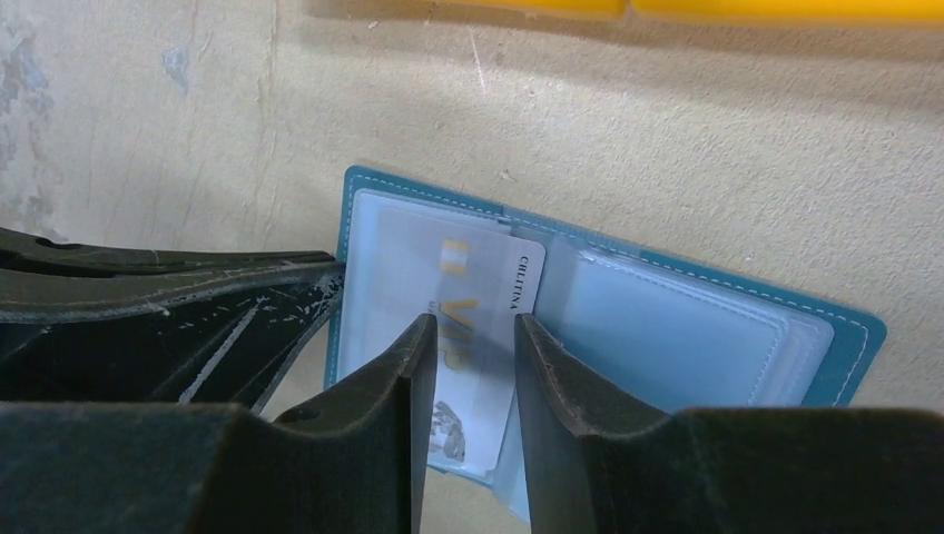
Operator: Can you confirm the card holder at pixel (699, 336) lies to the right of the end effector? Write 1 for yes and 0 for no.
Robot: 1
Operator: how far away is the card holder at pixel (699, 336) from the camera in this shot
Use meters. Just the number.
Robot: 0.133
